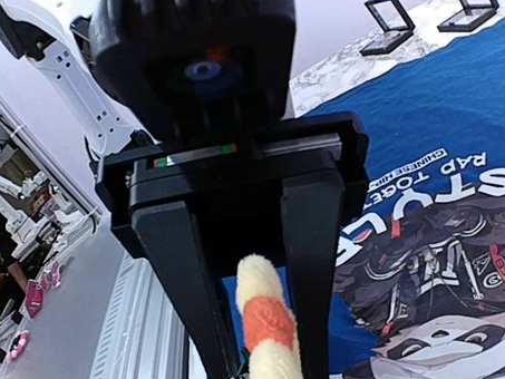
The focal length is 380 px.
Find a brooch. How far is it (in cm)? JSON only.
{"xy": [270, 345], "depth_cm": 7.8}
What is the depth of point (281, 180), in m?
0.122
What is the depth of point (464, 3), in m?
0.475
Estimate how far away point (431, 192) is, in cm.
26.3
